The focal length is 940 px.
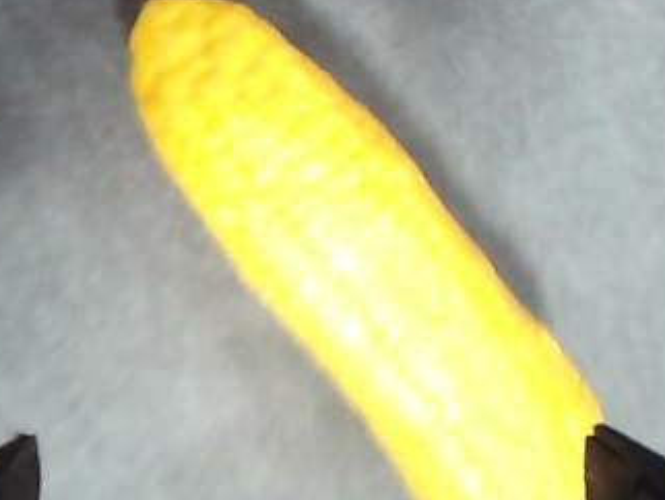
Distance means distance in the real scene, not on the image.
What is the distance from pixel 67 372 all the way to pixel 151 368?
0.057 feet

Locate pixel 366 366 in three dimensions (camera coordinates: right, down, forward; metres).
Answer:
(0.006, 0.022, 0.174)

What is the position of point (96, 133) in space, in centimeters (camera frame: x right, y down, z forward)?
(-4.7, -2.3, 18.5)

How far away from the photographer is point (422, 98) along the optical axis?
0.662 ft

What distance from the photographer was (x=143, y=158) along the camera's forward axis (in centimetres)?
18.9

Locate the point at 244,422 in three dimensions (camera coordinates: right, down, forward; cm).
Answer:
(-2.0, 3.9, 20.9)

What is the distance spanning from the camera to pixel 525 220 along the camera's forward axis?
21.6 centimetres

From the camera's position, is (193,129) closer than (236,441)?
Yes

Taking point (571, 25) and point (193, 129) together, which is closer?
point (193, 129)

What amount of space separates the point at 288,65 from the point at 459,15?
5.2cm

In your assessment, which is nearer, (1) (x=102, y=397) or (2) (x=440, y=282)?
(2) (x=440, y=282)

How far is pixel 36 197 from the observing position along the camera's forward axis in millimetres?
184

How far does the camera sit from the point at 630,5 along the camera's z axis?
8.27 inches

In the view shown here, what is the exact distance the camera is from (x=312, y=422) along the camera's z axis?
0.21 metres

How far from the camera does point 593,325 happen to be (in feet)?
0.75

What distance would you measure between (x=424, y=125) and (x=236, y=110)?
0.06 meters

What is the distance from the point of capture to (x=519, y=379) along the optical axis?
7.15 inches

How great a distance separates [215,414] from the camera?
0.21 metres

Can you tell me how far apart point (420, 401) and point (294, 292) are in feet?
0.11

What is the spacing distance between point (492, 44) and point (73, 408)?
0.388ft

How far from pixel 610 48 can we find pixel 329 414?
10.4 centimetres
